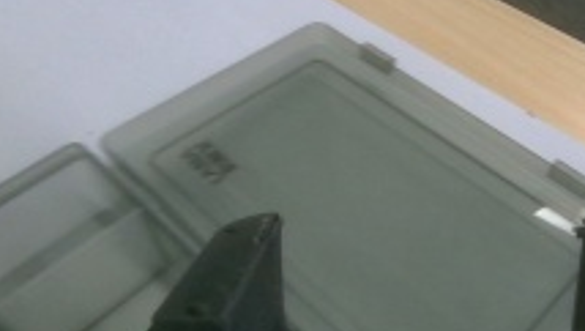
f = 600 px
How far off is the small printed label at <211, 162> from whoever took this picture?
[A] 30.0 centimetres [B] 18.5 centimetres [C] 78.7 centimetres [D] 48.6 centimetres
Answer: [A] 30.0 centimetres
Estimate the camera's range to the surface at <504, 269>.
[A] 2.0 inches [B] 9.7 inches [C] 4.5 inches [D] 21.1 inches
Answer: [B] 9.7 inches
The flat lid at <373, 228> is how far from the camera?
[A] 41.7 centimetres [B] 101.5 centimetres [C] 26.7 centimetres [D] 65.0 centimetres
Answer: [C] 26.7 centimetres
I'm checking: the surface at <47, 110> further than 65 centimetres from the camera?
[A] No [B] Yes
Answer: [A] No
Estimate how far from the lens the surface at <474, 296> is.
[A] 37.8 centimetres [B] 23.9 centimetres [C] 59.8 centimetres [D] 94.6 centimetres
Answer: [B] 23.9 centimetres
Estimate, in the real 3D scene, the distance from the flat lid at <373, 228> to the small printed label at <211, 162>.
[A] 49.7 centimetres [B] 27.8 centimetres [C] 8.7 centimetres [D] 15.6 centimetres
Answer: [C] 8.7 centimetres
